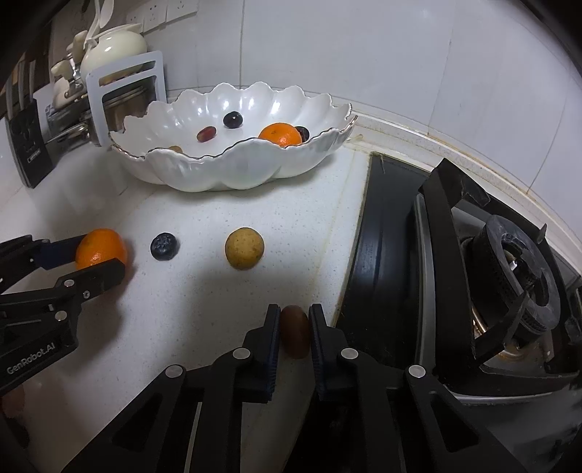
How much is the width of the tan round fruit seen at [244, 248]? 28 millimetres
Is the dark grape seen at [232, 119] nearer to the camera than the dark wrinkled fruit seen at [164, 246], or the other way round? The dark wrinkled fruit
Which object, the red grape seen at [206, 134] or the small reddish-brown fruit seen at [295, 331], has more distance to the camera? The red grape
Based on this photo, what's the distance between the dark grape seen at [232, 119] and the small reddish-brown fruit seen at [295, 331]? 308 millimetres
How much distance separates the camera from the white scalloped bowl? 126 millimetres
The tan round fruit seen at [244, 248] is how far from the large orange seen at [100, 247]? 105 millimetres
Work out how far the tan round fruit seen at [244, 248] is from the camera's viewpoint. 138 millimetres
